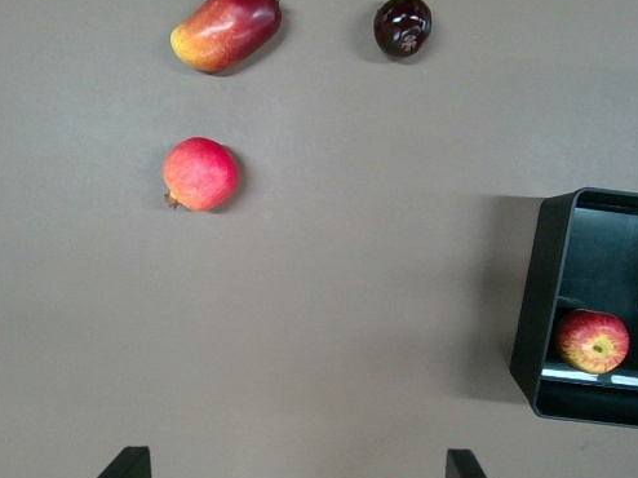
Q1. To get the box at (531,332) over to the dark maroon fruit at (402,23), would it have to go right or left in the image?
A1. left

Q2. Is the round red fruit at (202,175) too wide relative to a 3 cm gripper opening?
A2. yes

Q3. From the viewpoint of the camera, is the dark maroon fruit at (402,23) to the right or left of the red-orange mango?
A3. right

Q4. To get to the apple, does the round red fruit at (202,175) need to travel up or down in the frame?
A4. down

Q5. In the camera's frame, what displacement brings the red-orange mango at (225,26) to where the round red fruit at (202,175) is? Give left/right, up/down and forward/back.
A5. left by 2.7 cm; down by 15.1 cm; forward by 1.3 cm

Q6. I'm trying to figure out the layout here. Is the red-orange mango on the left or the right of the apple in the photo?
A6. left

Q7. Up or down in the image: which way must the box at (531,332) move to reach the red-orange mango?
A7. up

